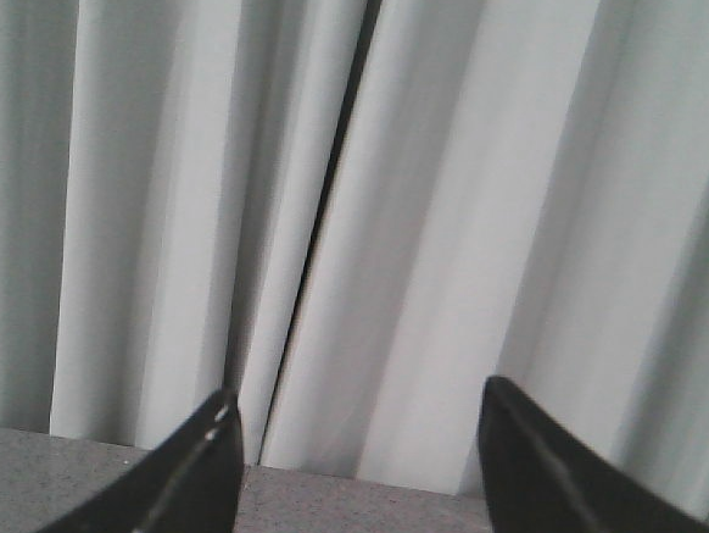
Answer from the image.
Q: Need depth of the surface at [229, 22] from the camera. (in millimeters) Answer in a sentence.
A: Its depth is about 552 mm.
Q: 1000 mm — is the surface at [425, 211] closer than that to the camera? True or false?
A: True
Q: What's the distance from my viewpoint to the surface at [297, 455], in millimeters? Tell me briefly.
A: Around 694 mm.
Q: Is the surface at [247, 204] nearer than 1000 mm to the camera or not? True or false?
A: True
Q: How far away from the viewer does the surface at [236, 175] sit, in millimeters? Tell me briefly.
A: Around 602 mm.
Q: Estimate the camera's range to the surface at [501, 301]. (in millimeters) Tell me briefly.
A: About 634 mm.
